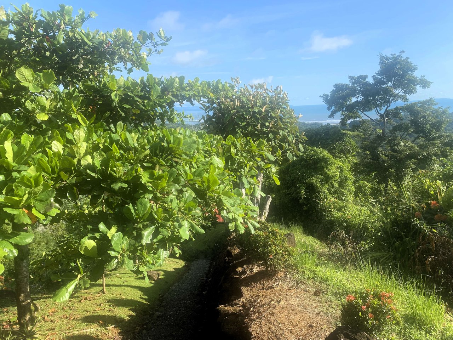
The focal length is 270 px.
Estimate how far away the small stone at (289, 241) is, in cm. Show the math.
Edge pixels: (288, 232), (294, 247)
Physical size ≈ 38.2 cm
Apparent size = √((294 − 288)² + (247 − 232)²) = 16 px
Depth = focal length × physical size ÷ apparent size = 270 × 38.2 ÷ 16 = 644.6 cm
